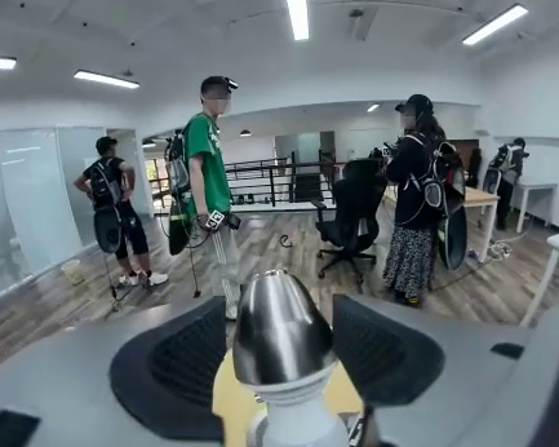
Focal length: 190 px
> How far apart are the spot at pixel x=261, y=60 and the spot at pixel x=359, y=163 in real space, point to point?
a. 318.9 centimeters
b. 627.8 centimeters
a
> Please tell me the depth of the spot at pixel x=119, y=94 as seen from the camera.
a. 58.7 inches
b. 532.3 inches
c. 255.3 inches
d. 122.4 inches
d
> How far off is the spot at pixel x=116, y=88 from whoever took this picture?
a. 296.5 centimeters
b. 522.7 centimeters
a
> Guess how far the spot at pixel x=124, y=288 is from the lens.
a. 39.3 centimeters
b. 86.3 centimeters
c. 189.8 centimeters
c
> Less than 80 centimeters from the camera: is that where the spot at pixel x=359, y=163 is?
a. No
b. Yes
a
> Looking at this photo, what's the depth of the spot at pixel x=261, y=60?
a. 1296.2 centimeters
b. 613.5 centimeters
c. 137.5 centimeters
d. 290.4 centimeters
d
